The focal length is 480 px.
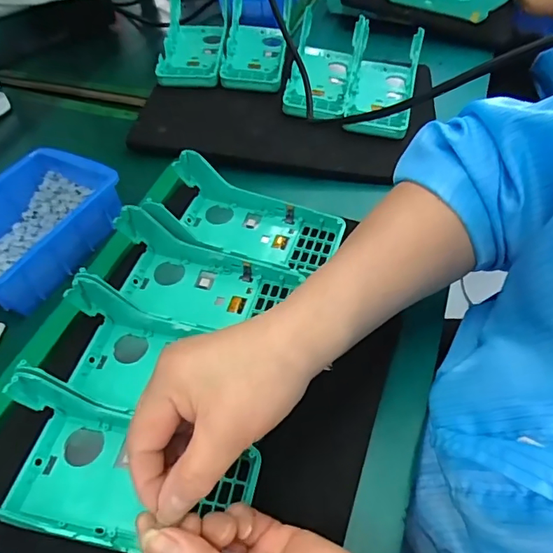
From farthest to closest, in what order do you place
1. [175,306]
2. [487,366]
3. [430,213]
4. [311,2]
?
[311,2] → [175,306] → [430,213] → [487,366]

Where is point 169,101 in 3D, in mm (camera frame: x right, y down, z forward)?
(-128, -209, 575)

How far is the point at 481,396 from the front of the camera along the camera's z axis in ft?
0.800

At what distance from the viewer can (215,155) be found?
50.9 cm

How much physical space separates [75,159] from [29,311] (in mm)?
146

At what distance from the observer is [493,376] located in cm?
25.0

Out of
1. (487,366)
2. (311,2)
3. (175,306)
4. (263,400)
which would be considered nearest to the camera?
(263,400)

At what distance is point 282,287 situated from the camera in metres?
0.423

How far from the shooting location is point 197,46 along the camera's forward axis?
2.110 ft

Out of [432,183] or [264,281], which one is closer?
[432,183]

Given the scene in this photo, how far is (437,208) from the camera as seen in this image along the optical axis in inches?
11.71

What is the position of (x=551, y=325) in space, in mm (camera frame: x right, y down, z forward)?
(158, 28, 271)

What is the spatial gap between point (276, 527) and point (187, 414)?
92 millimetres

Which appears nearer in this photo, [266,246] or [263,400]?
[263,400]

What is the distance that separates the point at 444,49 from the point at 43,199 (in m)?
0.556

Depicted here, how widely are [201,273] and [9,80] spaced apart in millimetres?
452

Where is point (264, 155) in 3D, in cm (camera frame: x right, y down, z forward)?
(-1.2, -13.0, 51.3)

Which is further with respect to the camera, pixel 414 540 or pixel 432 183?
pixel 414 540

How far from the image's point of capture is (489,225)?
0.306 meters

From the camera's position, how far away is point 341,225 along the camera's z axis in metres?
0.443

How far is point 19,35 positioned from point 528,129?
2.399ft

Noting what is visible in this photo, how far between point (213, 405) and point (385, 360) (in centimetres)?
19.9

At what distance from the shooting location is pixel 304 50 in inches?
24.77
